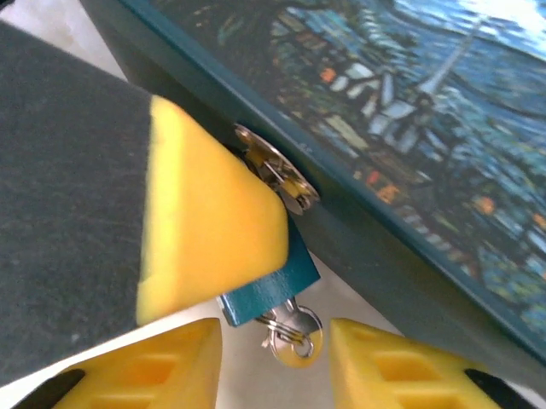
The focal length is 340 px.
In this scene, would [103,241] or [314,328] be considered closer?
[103,241]

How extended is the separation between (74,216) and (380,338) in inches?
2.64

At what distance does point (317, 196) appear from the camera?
0.071 m

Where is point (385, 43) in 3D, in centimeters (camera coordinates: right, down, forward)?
(2.2, -3.2, 6.5)

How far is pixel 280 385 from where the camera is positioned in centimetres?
11.8

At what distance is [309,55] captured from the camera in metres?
0.063

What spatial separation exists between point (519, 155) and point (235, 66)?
55 millimetres

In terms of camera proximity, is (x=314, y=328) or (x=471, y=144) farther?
(x=314, y=328)

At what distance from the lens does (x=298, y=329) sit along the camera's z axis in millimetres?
87

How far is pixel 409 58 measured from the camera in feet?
0.210

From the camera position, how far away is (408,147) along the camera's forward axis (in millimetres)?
60

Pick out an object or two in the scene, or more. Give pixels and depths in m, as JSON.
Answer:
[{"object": "small padlock", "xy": [275, 288], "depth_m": 0.078}, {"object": "silver key", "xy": [296, 328], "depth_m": 0.087}, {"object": "metal hasp", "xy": [271, 170], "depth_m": 0.072}]

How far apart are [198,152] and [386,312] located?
0.094m

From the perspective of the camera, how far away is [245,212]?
0.207 ft

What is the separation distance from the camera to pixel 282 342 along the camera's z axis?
0.088 metres

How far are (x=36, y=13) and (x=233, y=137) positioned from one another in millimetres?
129

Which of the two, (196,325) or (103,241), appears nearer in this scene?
(103,241)

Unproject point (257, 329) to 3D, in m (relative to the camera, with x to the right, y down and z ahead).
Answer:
(-0.006, 0.044, 0.122)
